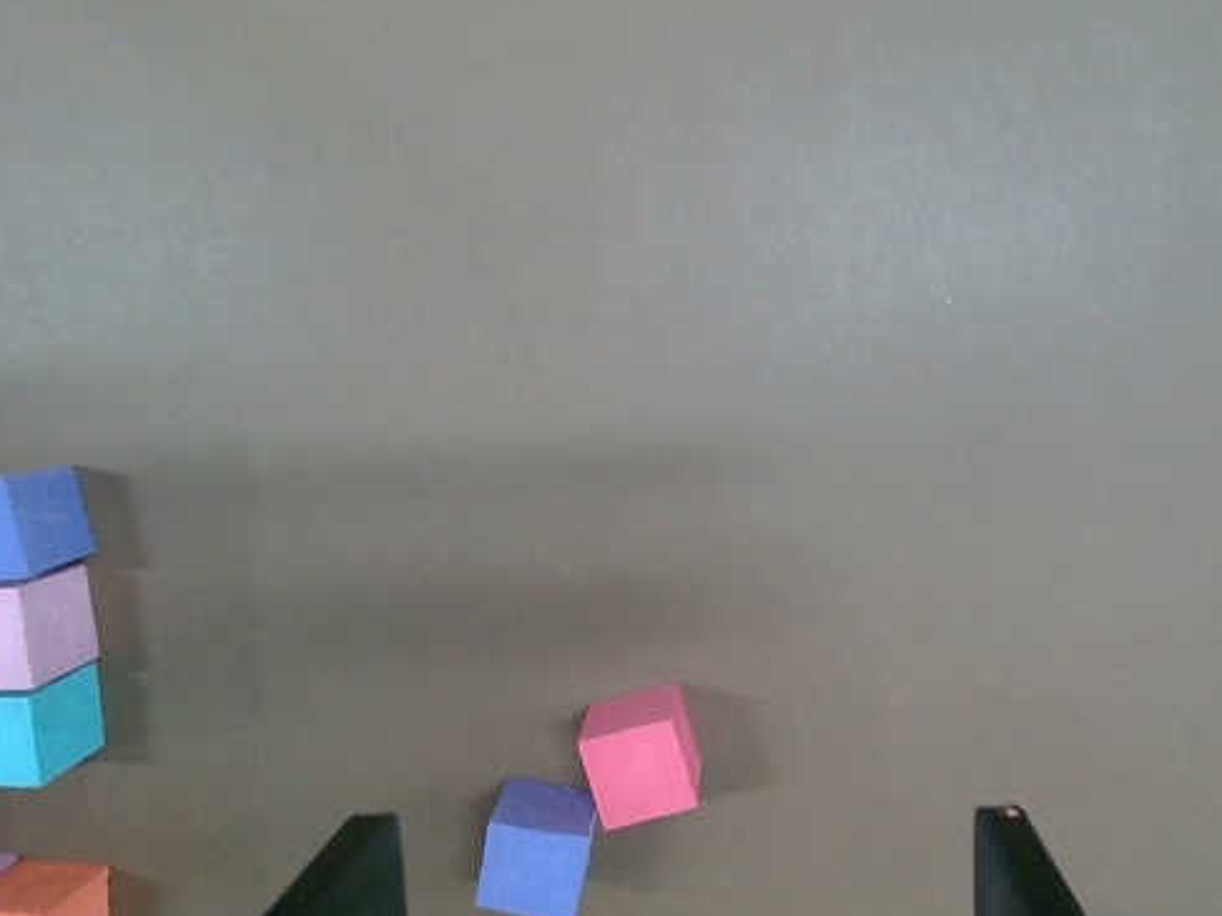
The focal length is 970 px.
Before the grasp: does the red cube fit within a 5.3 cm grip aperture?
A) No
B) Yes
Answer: A
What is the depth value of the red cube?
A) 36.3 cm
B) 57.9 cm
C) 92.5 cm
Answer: B
